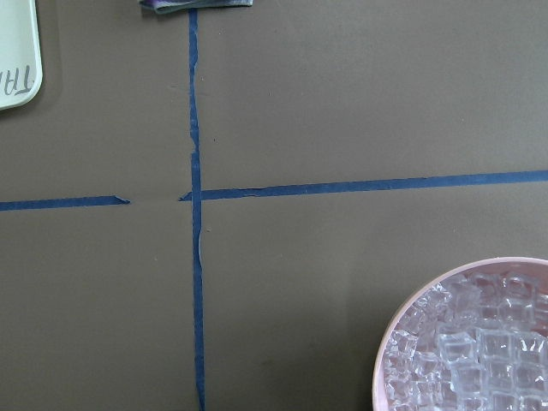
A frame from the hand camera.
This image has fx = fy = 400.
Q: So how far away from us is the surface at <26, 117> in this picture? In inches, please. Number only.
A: 17.7
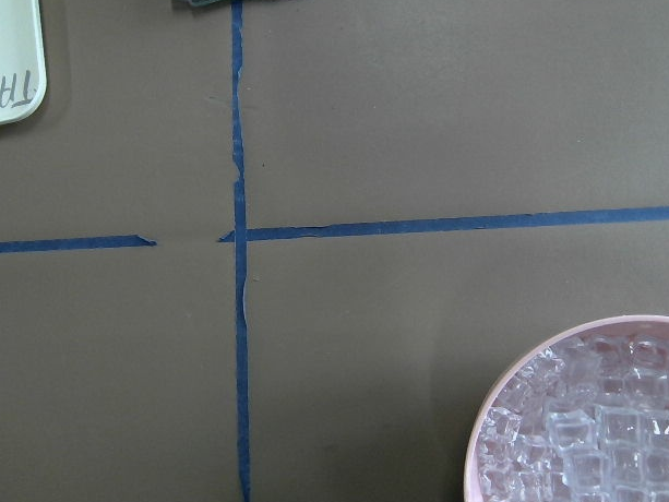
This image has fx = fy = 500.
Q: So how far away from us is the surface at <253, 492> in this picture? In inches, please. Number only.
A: 16.0
